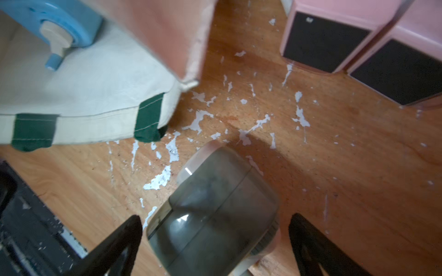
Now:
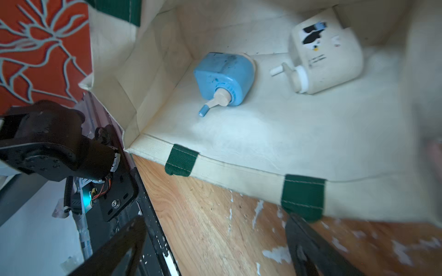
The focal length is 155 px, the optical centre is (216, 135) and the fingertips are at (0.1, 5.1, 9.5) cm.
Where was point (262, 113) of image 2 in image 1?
[119, 44]
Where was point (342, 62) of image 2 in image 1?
out of view
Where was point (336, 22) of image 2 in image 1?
out of view
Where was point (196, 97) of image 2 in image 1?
[42, 47]
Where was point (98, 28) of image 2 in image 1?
out of view
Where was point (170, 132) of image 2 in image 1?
[10, 102]
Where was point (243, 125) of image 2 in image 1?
[102, 66]
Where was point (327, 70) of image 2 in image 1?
out of view
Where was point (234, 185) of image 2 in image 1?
[102, 135]
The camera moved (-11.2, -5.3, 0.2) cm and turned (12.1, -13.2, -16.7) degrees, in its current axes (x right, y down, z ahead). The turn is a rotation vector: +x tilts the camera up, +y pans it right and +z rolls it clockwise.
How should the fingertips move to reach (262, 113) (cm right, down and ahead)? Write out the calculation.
Match in image 1: (119, 44)
Lens distortion: small
Without the rotation = (119, 44) rotated by (-12.1, 13.2, 16.7) degrees = (189, 74)
Disparity in x = 189 - 262 = -73 px
Pixels from centre = 189 - 216 = -27 px
Depth = (focal length * move right - pixels from centre * move ahead) / disparity = (155 * (-11.2) - (-27) * 0.2) / (-73) = (-1736 - (-5.4)) / (-73) = -1730.6 / (-73) = 23.7 cm
Right of the camera ≈ 7.1 cm
Down from the camera ≈ -3.1 cm
Offset = (right, down, depth) - fingertips = (7.1, -3.1, 23.7) - (0.1, 5.1, 9.5) = (7.0, -8.2, 14.2) cm
Would closing now pinch that exact spot? no
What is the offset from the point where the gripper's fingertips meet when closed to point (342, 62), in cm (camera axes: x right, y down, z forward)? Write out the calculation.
Match in image 1: out of view, so can't triangulate
Depth ≈ 18.3 cm
Right of the camera ≈ 15.0 cm
Down from the camera ≈ -8.0 cm
Offset = (right, down, depth) - fingertips = (15.0, -8.0, 18.3) - (0.1, 5.1, 9.5) = (14.9, -13.1, 8.8) cm
Would closing now pinch that exact spot? no
